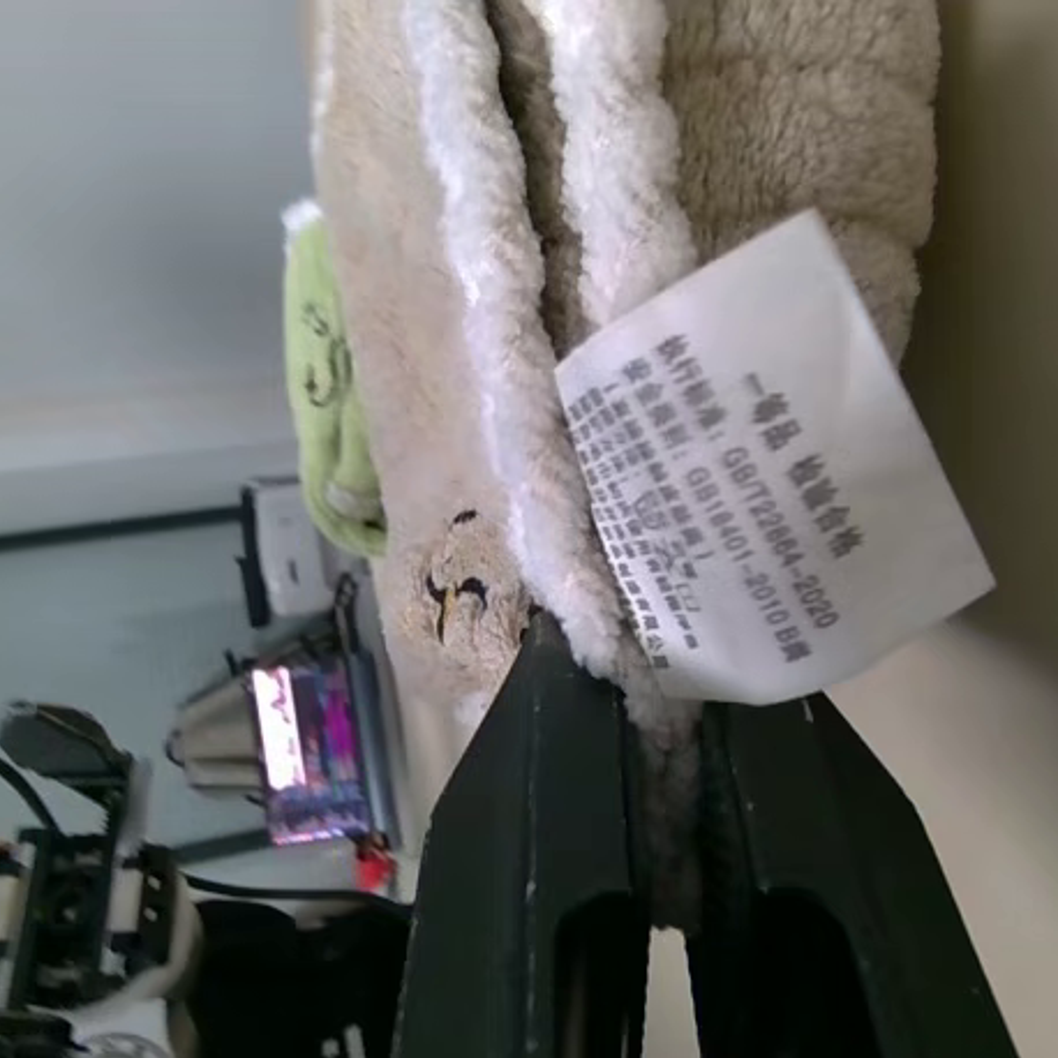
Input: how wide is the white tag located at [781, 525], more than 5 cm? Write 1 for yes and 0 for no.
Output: 0
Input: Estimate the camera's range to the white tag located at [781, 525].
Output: The camera is separated from the white tag located at [781, 525] by 6.2 cm.
